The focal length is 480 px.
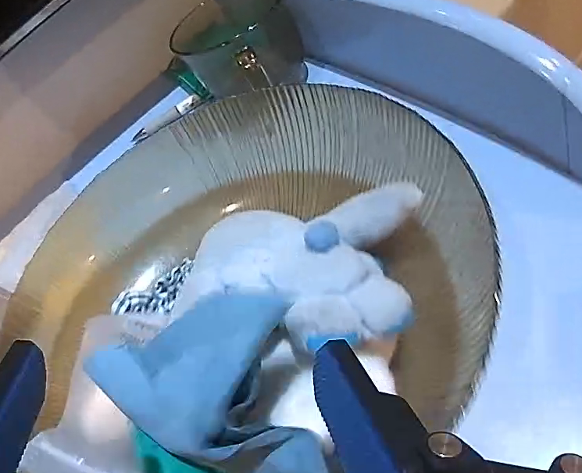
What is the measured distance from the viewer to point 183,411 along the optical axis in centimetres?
17.9

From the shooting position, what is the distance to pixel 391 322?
0.205m

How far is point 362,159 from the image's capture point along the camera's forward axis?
0.281m

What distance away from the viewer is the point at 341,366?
0.346 feet

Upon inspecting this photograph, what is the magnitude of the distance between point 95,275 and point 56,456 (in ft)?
0.439

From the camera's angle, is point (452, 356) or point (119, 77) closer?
point (452, 356)

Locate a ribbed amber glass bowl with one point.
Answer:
[451,170]

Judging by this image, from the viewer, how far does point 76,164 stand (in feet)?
1.587

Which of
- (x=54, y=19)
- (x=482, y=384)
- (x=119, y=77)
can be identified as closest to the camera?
(x=482, y=384)

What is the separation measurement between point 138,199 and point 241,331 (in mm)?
170

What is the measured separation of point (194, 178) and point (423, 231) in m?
0.167

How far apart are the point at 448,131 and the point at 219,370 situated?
248 millimetres

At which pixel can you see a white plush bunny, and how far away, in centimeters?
[318,271], 21.8 centimeters

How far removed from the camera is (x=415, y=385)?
199 mm

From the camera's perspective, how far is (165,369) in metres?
0.188

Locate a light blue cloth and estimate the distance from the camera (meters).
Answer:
(201, 364), 0.187 meters

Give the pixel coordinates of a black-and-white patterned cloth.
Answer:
[147, 302]

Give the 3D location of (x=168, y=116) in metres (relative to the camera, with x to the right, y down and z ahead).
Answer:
(-0.123, -0.124, 0.470)

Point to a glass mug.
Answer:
(240,36)

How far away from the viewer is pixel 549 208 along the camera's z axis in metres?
0.273

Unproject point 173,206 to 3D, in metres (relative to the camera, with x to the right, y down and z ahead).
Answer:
(-0.082, -0.021, 0.330)

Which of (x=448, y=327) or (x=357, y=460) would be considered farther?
(x=448, y=327)
